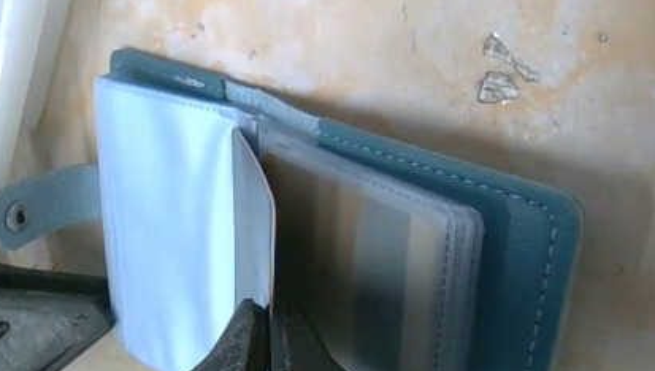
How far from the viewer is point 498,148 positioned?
12.5 cm

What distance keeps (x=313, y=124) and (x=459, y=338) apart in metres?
0.057

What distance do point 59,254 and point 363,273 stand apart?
0.609 ft

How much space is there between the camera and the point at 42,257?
0.301 meters

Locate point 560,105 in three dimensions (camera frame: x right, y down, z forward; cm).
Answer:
(3.8, -1.3, 11.5)

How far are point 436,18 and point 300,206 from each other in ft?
0.181

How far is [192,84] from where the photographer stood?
18.9 centimetres

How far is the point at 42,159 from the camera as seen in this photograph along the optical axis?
28.1 cm

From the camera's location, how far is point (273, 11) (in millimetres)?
161

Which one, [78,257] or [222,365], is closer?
[222,365]

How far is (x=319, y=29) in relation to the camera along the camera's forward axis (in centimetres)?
15.1

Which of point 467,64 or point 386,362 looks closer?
point 467,64

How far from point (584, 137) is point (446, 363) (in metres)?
0.053

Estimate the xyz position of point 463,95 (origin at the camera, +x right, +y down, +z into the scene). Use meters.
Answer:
(0.025, -0.016, 0.129)

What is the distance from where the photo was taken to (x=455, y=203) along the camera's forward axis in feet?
0.436

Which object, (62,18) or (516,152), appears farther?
(62,18)

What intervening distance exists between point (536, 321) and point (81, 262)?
20.2 cm

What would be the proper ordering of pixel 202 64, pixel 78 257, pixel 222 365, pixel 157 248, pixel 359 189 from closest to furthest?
pixel 222 365, pixel 359 189, pixel 202 64, pixel 157 248, pixel 78 257

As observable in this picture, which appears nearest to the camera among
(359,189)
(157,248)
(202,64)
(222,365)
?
(222,365)

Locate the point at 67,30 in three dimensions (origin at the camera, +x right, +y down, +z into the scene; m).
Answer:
(-0.092, -0.054, 0.240)

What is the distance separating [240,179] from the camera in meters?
0.179

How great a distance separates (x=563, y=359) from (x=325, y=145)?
0.067 m

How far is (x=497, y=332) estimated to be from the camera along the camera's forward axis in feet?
0.436
